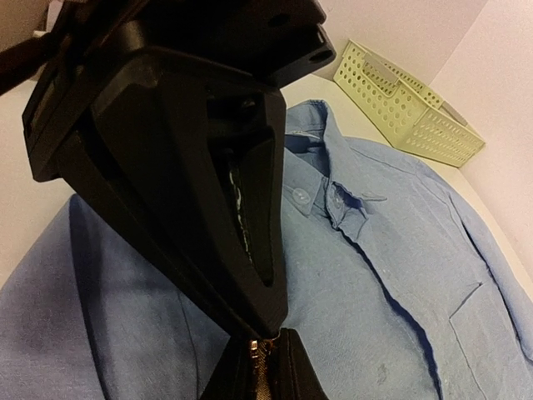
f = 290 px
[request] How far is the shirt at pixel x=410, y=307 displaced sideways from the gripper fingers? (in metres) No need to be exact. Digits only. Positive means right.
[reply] 0.10
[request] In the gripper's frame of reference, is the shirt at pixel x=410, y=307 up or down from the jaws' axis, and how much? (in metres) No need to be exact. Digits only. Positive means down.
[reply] 0.04
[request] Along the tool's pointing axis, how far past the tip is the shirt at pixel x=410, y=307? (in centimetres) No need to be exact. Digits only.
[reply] 5
